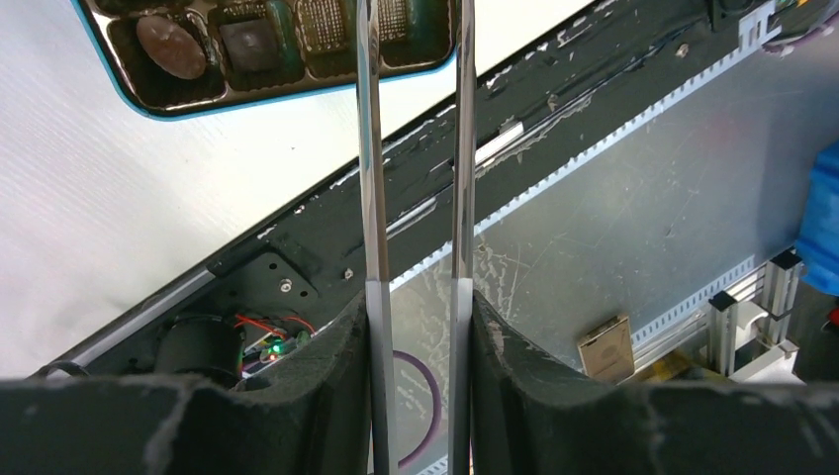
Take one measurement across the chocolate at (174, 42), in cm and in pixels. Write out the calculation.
True span ≈ 2.3 cm
Opposite edges: (155, 62), (186, 31)
Span in the image = √((186 - 155)² + (62 - 31)²) = 44 px
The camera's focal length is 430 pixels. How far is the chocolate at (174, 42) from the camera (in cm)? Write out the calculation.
Depth = focal length · true span / span in the image = 430 · 2.3 / 44 = 22.5 cm
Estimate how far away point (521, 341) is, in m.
0.094
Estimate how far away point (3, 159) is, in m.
0.251
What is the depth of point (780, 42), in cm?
40.7
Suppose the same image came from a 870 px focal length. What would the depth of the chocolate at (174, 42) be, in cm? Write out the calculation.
Depth = focal length · true span / span in the image = 870 · 2.3 / 44 = 45.5 cm
